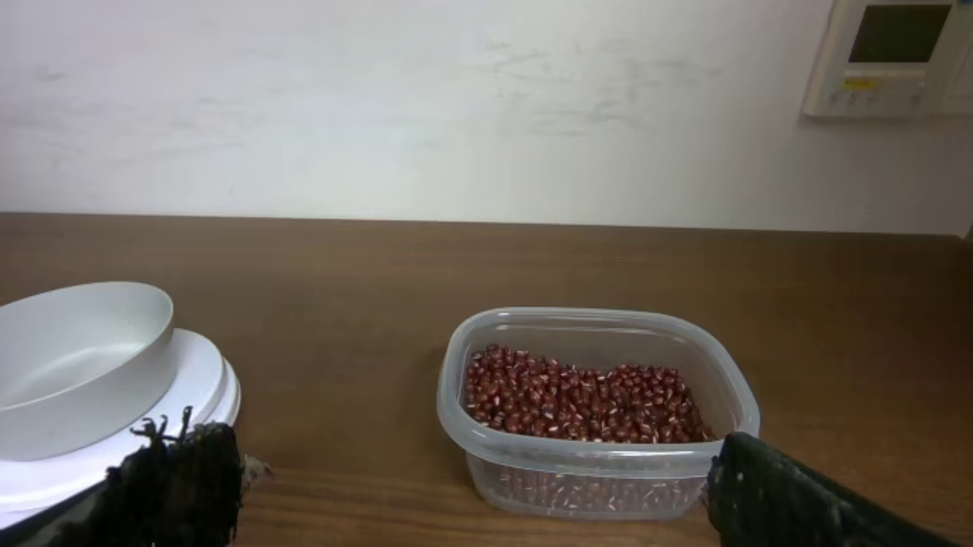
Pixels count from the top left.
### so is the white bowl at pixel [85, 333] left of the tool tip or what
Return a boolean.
true

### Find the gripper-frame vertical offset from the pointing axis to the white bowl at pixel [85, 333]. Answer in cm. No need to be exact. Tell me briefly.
Move 10 centimeters down.

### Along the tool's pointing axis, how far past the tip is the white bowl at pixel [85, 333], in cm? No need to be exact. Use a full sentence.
Depth-wise, along the approach, the white bowl at pixel [85, 333] lies in front of the fingers by 20 centimeters.

